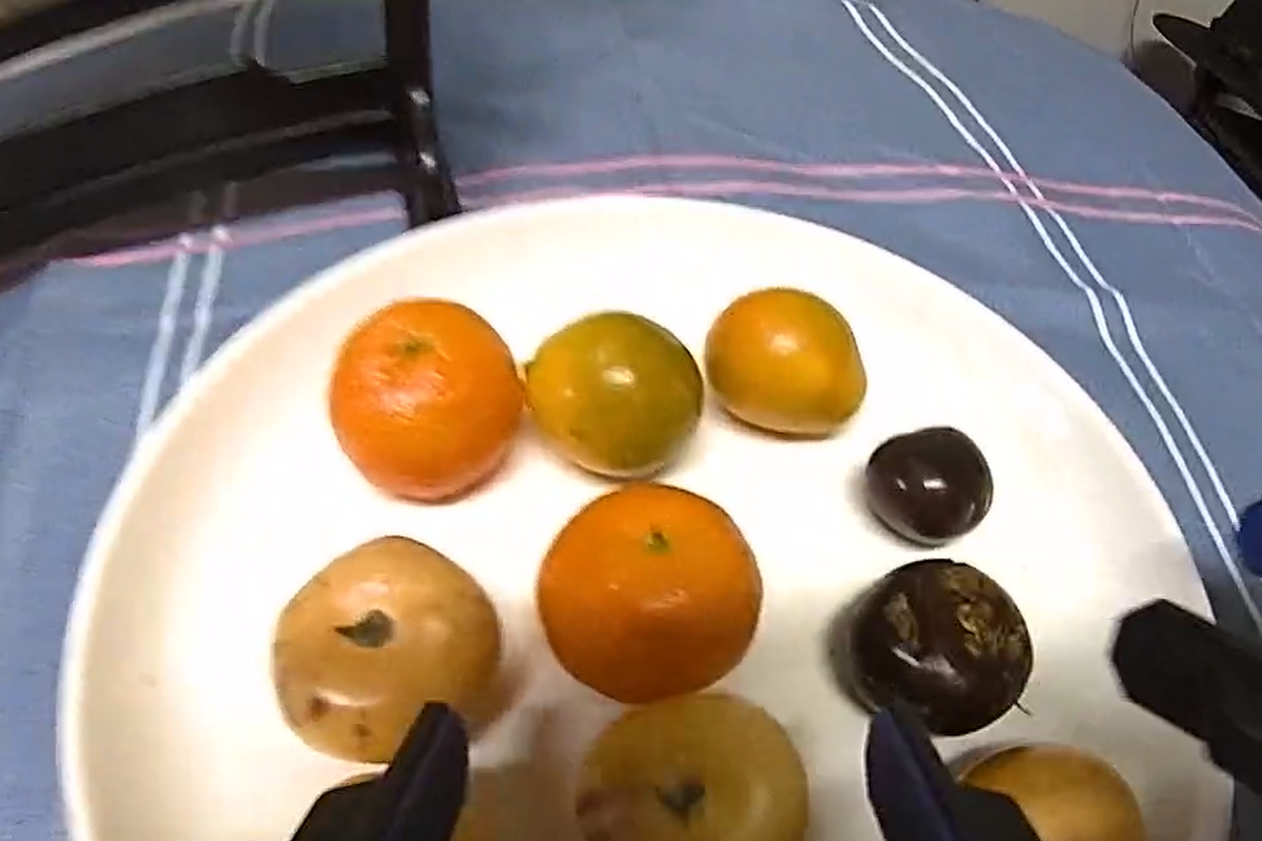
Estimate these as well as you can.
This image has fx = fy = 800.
narrower than 90 mm, the yellow fruit seen at (616,396)? Format: JSON
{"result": true}
How far from the yellow fruit seen at (616,396) is the white plate seen at (182,760), in mm? A rough figure will do. Format: JSON
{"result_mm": 122}
Which is closer to the camera if you compare the yellow fruit seen at (616,396) and the white plate? Format: JSON
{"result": "white plate"}
